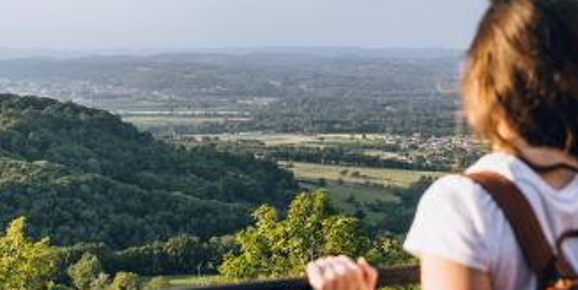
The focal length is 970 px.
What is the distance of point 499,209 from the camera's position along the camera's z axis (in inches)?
72.0

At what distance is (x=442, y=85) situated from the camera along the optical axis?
2.18 metres

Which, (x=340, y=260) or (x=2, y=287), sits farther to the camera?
(x=2, y=287)

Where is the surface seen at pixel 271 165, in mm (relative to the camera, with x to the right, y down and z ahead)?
(-1391, 1603, 76598)

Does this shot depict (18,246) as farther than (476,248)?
Yes

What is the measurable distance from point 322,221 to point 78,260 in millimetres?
28764

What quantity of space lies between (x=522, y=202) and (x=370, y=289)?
54 cm

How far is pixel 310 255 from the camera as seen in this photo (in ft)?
96.8

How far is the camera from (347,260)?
2.27m

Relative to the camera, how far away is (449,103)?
2.16m

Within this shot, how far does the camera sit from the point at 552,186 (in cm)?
192

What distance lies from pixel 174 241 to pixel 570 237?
54.2m

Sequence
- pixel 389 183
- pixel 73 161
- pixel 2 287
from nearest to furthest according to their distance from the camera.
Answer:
1. pixel 2 287
2. pixel 389 183
3. pixel 73 161

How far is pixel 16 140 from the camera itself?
7994 cm

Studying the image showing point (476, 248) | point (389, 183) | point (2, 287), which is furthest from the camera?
point (389, 183)

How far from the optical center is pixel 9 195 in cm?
6614

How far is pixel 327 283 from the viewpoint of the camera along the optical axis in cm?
220

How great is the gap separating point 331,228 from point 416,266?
85.7ft

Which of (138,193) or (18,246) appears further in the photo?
(138,193)

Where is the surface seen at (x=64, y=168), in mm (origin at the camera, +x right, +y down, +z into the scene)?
(-16917, 1792, 73196)

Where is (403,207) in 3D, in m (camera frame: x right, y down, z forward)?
(7.12, 3.88, 59.98)

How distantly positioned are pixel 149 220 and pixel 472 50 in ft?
213

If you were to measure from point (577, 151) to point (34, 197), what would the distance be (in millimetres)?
67081
